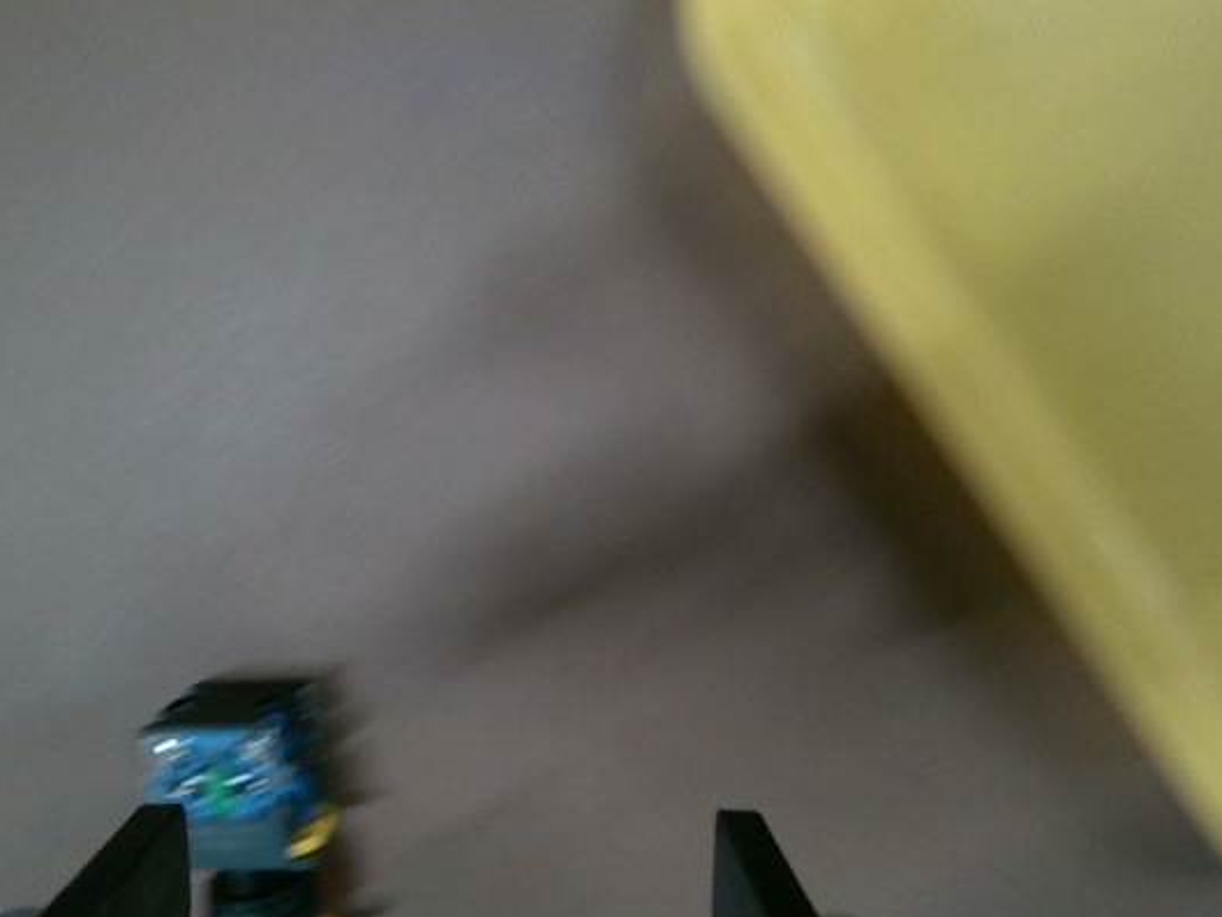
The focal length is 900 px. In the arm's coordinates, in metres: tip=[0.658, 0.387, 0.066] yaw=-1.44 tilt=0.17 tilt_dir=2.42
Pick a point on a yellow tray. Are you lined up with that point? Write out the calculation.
Yellow tray: at (999, 135)
Spot straight below the gripper: (509, 671)
Gap right in the image ≈ 0.107 m
Gap up in the image ≈ 0.128 m
Image right, in the arm's axes = (cos(yaw), sin(yaw)) = (cos(-1.44), sin(-1.44)) = (0.130, -0.991)
Image up, in the arm's axes = (-sin(yaw), cos(yaw)) = (0.991, 0.130)
Move = gap right × image right + gap up × image up = 0.107 × (0.130, -0.991) + 0.128 × (0.991, 0.130) = (0.141, -0.089) m
Goal = tip + move = (0.658, 0.387) + (0.141, -0.089) = (0.799, 0.298) m
Length of the move = √(0.141² + (-0.089)²) = 0.167 m
Lined up (within 0.02 m)? 0.167 ≥ 0.02, so no
